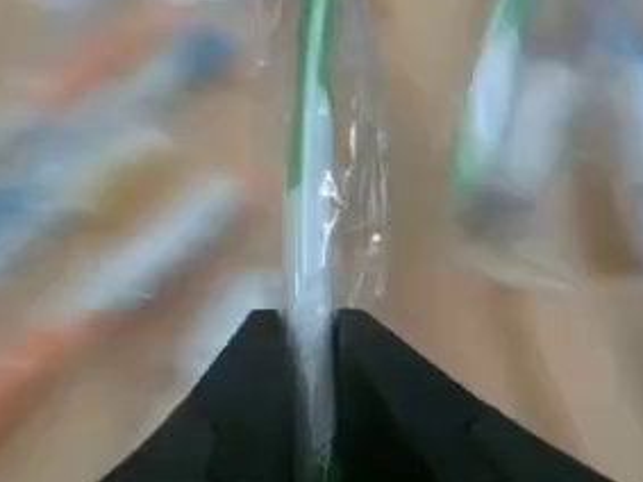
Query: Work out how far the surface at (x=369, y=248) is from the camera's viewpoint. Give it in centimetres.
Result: 18.6 centimetres
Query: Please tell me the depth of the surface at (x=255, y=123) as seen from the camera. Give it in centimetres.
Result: 20.8 centimetres
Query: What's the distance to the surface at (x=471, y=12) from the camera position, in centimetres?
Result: 24.3 centimetres
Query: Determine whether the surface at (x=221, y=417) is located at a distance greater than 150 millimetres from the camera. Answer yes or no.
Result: no
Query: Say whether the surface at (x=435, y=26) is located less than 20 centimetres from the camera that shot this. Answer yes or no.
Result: no
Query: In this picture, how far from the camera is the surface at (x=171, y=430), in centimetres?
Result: 6.7 centimetres
